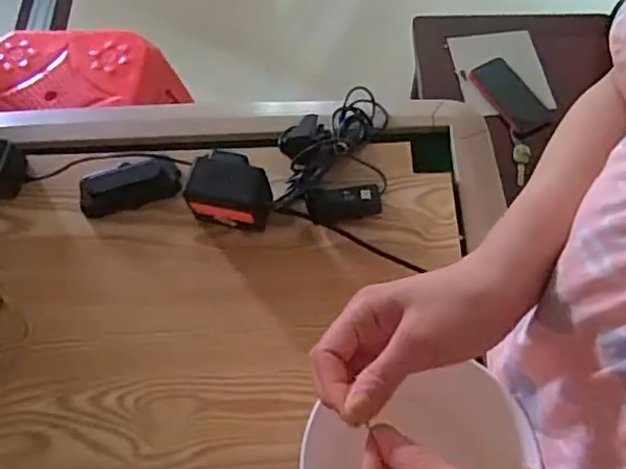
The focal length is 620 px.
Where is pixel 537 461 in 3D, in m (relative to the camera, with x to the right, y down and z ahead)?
(0.155, 0.155, 0.445)

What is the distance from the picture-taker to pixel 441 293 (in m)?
0.351

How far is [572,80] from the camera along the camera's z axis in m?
1.112

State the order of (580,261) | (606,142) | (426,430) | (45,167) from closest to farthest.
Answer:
1. (580,261)
2. (606,142)
3. (426,430)
4. (45,167)

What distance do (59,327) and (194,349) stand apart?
0.144 m

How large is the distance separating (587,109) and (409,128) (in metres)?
0.305

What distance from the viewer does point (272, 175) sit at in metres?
0.700

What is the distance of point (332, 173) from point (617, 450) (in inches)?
16.10

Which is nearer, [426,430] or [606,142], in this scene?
[606,142]

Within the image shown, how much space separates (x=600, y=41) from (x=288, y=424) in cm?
93.4

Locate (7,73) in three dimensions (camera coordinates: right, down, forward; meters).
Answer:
(-0.517, -0.275, 1.049)

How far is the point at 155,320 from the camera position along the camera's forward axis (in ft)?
2.151

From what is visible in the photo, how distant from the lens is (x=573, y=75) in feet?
3.646

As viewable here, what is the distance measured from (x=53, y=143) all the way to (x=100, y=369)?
0.286 meters

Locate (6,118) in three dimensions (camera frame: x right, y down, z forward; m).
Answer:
(-0.386, -0.148, 0.789)

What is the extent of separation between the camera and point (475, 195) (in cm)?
68.5

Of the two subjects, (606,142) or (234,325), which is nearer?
(606,142)

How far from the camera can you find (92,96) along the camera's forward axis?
39.87 inches

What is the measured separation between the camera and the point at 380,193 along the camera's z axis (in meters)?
0.678

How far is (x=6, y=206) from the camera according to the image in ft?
2.344

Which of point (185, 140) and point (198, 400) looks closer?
point (198, 400)

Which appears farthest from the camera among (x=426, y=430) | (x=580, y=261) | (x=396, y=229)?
(x=396, y=229)

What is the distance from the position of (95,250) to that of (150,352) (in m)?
0.135
